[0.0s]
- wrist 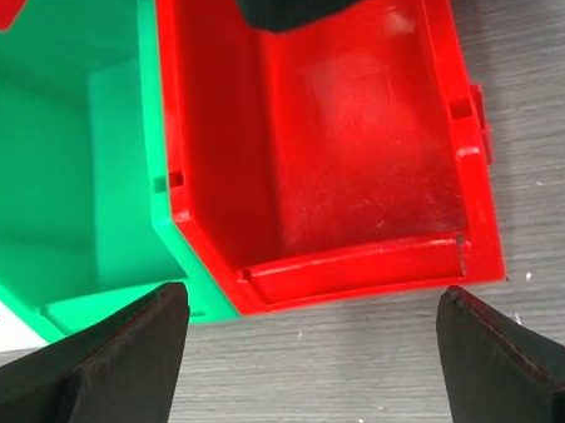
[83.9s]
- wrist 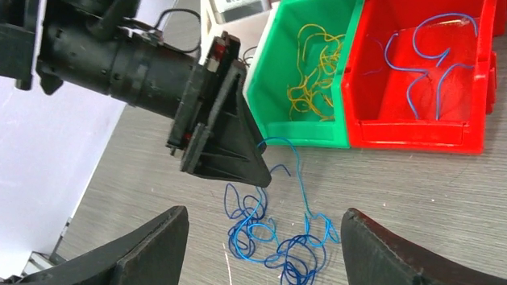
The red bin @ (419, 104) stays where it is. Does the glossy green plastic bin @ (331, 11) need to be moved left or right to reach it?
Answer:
Right
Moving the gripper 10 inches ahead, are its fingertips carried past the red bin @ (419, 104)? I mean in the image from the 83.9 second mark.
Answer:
Yes
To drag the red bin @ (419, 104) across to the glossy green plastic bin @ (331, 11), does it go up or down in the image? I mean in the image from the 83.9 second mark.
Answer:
Up
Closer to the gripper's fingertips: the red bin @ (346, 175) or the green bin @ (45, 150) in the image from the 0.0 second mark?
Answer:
The red bin
